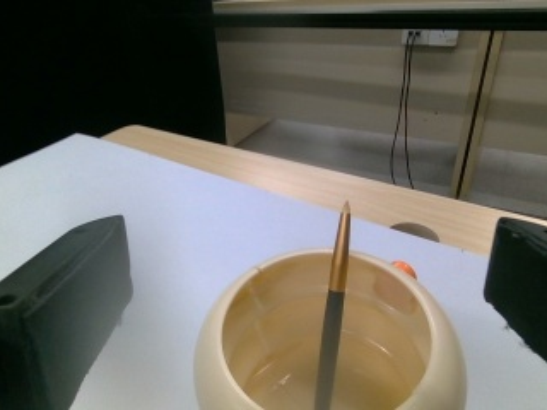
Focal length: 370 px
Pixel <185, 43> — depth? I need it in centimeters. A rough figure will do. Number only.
122
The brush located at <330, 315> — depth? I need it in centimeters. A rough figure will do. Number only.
17
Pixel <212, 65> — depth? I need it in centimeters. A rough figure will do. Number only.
133
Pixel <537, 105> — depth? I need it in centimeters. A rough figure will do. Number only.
117
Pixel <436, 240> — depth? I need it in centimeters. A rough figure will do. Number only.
35
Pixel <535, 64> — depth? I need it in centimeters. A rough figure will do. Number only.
112
